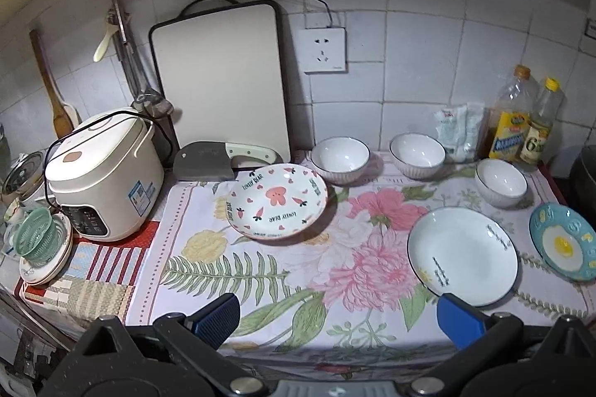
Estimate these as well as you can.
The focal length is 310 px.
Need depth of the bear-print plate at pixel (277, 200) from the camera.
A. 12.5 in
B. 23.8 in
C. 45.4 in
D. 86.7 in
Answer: B
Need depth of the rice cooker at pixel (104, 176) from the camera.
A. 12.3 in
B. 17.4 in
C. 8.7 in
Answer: B
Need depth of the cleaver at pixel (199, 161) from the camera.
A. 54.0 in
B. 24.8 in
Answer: B
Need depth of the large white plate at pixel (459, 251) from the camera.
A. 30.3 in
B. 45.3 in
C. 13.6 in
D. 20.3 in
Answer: D
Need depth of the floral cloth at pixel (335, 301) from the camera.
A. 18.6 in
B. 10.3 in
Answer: A
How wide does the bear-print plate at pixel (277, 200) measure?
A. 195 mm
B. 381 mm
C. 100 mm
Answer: A
